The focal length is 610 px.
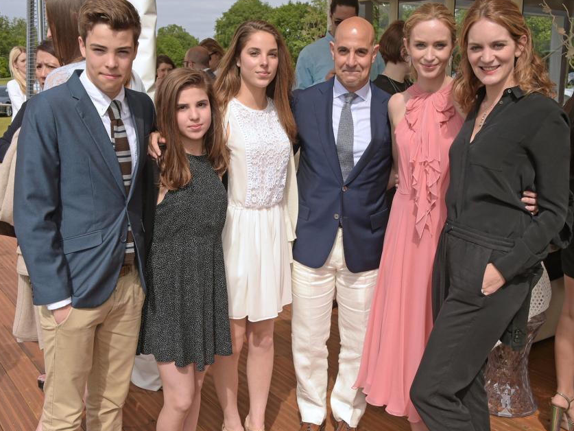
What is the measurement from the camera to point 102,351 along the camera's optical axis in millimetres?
2240

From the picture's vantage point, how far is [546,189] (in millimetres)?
1940

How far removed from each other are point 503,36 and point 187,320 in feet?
4.93

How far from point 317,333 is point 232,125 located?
1023mm

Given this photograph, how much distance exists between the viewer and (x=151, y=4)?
9.87 ft

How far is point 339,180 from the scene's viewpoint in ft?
8.43

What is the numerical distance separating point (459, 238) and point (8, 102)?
19707 mm

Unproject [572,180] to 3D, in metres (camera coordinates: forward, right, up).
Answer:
(2.78, 1.31, 0.16)

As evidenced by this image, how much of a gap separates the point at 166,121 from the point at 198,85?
190 mm

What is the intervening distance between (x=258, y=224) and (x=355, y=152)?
514 mm

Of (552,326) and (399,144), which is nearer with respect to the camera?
(399,144)

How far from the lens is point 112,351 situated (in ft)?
7.35

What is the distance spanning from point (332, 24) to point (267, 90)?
2.51 meters

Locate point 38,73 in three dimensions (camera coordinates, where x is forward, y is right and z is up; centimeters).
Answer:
(300, -121, 69)

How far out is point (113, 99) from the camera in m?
2.10

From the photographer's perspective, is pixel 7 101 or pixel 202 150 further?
pixel 7 101

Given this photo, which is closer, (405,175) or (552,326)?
(405,175)

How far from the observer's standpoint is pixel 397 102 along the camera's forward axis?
101 inches

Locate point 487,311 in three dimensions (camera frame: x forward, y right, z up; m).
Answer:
(2.04, 0.68, -0.33)

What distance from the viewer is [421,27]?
234cm

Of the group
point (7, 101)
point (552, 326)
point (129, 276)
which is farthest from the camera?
point (7, 101)

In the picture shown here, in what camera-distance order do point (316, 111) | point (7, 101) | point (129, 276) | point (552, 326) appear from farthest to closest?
point (7, 101) > point (552, 326) > point (316, 111) > point (129, 276)

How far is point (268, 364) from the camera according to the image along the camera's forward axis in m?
2.76
